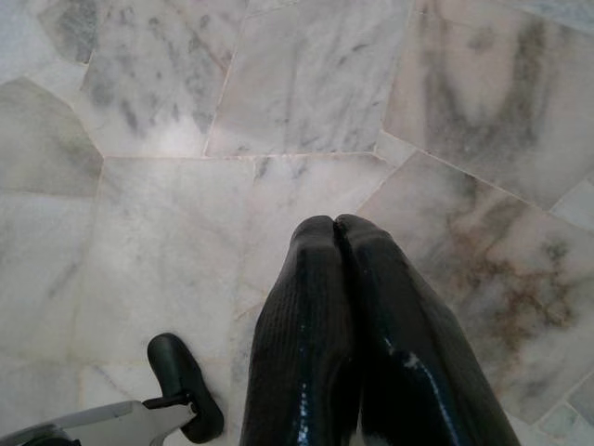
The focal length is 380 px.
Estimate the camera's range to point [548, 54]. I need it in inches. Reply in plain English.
The scene depth at point [548, 54] is 26.4 inches.
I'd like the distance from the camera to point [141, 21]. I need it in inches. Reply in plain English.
Looking through the camera, point [141, 21] is about 31.9 inches away.
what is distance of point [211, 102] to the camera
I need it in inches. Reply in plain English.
Point [211, 102] is at a depth of 29.7 inches.
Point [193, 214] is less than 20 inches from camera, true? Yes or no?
no
